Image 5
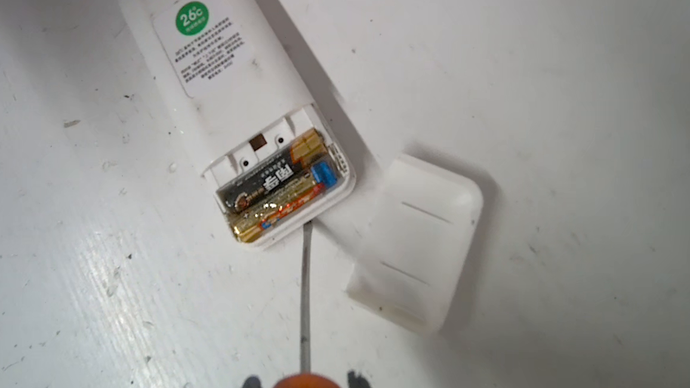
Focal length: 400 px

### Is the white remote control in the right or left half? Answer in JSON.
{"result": "left"}

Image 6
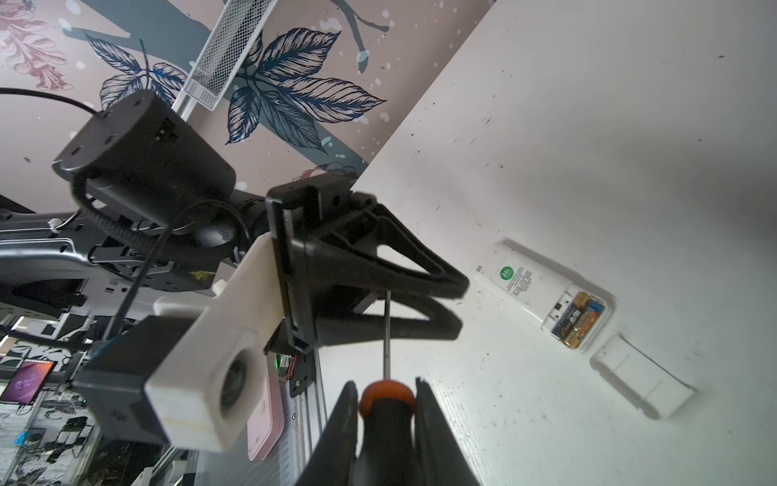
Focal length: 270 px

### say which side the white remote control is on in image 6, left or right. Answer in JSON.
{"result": "right"}

